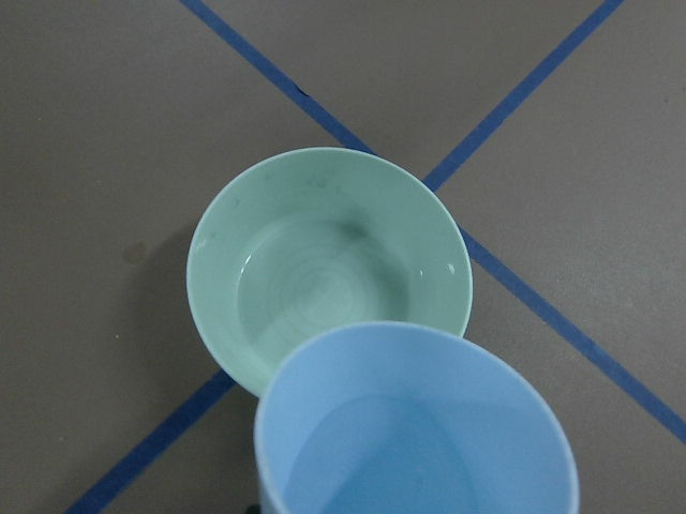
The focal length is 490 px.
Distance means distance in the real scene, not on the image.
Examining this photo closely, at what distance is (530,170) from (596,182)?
0.136 feet

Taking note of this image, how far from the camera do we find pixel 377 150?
28.5 centimetres

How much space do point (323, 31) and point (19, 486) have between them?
0.29m

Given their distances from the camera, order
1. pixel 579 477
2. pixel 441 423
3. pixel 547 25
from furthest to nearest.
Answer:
1. pixel 547 25
2. pixel 579 477
3. pixel 441 423

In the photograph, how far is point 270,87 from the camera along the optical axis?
291 millimetres

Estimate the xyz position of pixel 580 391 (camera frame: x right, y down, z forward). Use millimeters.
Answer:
(119, 68, 248)

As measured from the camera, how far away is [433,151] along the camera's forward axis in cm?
28.9

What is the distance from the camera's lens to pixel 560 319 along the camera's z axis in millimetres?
260

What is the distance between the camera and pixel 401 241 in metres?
0.25

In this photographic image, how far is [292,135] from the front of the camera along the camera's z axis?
0.28 meters

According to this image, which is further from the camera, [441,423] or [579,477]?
[579,477]

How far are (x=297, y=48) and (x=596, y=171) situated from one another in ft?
0.65

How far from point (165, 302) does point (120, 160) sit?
8.4 cm

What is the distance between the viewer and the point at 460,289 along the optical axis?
215 millimetres

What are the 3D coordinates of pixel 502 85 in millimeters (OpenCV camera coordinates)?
(101, -108, 314)

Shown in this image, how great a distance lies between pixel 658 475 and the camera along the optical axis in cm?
23.7

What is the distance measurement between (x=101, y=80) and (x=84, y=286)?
0.400 feet

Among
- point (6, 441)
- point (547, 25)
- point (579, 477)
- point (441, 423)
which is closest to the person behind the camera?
point (441, 423)

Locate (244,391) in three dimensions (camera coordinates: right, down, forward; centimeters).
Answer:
(-4.5, 6.3, 22.8)

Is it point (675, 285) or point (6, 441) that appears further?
point (675, 285)

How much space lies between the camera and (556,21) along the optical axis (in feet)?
1.12

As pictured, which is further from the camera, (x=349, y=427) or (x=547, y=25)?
(x=547, y=25)

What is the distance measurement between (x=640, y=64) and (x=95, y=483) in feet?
1.32
